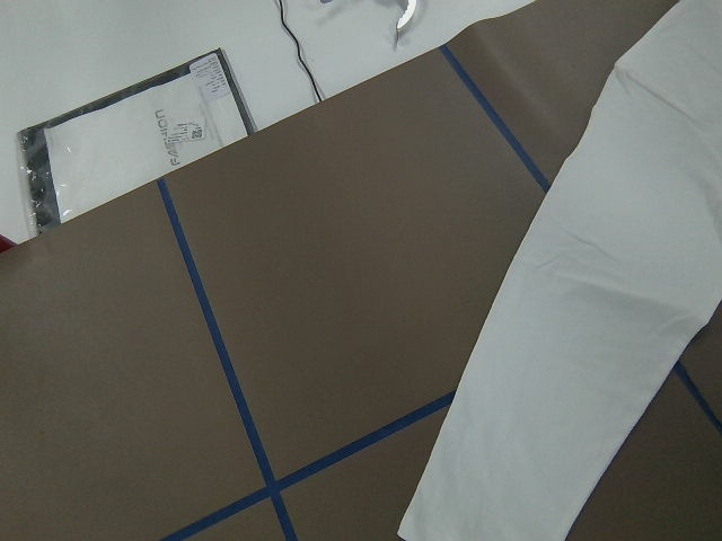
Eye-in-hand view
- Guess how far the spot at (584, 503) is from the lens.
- It's 46.9 cm away.
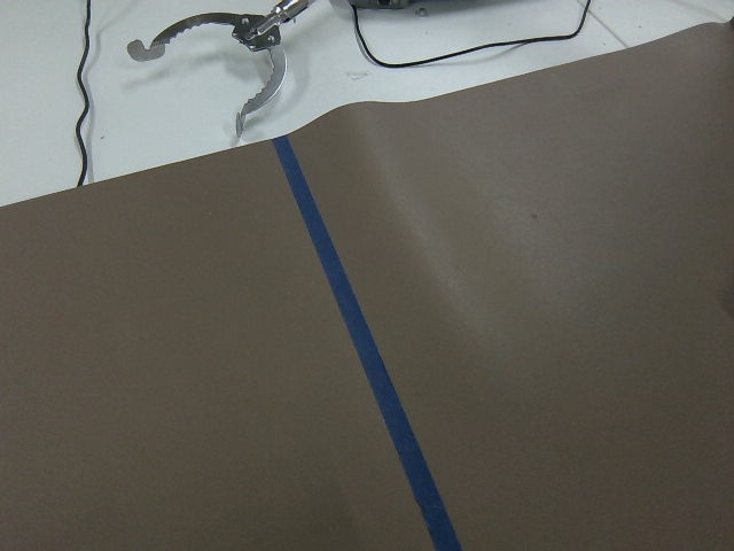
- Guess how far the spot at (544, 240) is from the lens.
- It's 30.0 cm away.
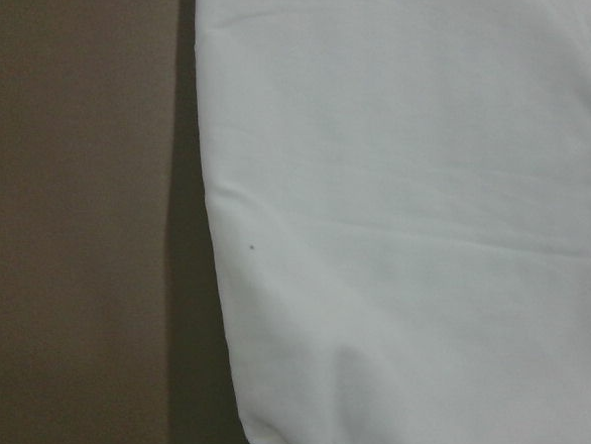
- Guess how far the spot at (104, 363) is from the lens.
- It's 15.8 cm away.
